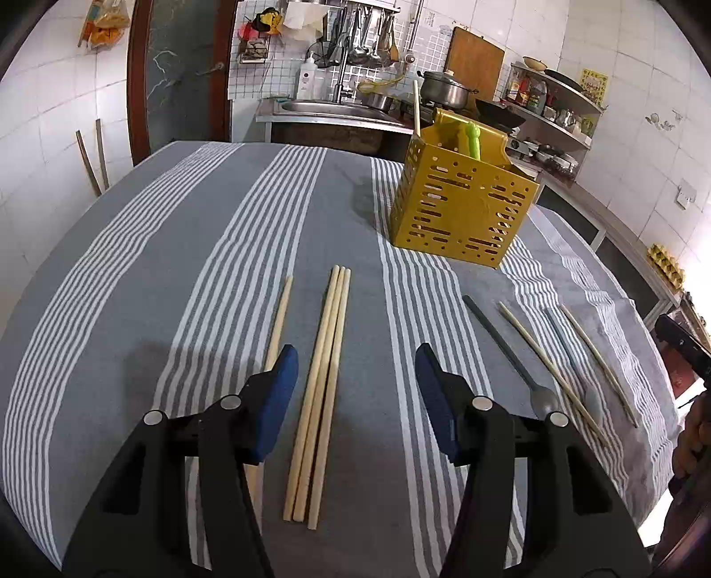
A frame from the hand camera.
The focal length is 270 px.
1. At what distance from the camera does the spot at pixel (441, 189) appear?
about 10.7 inches
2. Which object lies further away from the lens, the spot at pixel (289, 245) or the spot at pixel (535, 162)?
the spot at pixel (535, 162)
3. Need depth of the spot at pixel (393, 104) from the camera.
about 49.4 inches
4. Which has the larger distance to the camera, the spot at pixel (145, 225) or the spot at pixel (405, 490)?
the spot at pixel (145, 225)
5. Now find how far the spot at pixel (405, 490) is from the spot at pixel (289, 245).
about 9.8 inches
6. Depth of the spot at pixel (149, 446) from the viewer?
about 1.9 inches
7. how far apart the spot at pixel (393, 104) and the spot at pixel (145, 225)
about 55.8 inches
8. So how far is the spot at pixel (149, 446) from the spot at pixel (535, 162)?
about 75.0 inches
